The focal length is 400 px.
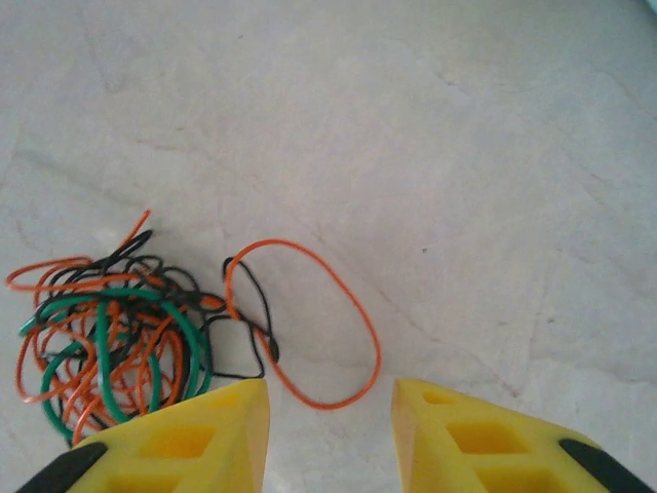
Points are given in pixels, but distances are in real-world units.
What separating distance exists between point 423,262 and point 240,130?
92mm

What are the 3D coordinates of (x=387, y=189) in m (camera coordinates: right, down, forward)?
(0.025, -0.023, 0.160)

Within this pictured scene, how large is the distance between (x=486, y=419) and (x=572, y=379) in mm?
106

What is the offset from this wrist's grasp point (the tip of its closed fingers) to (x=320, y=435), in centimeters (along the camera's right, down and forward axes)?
(-0.3, 4.0, 6.8)

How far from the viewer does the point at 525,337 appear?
0.153 metres

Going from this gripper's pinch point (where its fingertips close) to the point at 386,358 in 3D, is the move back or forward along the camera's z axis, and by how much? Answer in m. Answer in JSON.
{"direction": "forward", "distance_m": 0.066}

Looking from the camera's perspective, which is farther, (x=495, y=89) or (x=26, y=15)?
(x=26, y=15)

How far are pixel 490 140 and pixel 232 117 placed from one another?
0.104 meters

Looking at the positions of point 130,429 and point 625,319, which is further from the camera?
point 625,319

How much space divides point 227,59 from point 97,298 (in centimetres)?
10.8

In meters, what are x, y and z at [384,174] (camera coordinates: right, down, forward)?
(0.024, -0.029, 0.160)

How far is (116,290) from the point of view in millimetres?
142

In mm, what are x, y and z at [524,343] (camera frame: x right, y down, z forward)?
(77, 37, 153)

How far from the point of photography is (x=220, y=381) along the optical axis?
16.5 cm

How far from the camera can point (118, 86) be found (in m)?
0.173

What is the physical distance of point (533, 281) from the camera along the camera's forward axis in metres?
0.154

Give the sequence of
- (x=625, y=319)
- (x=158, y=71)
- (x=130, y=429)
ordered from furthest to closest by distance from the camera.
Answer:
(x=158, y=71)
(x=625, y=319)
(x=130, y=429)

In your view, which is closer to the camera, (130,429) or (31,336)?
(130,429)

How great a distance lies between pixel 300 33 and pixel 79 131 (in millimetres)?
105

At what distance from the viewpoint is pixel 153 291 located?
0.144 m

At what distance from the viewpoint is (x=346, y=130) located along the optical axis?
162mm

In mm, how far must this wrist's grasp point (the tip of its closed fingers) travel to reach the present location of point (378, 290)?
72

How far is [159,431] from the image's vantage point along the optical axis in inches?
2.75

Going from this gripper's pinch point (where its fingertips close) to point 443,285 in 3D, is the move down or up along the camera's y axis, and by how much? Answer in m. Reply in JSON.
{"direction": "up", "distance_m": 0.021}

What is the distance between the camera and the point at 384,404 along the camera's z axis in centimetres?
15.9

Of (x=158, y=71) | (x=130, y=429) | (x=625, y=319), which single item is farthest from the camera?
(x=158, y=71)

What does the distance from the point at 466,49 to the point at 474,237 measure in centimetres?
7.4
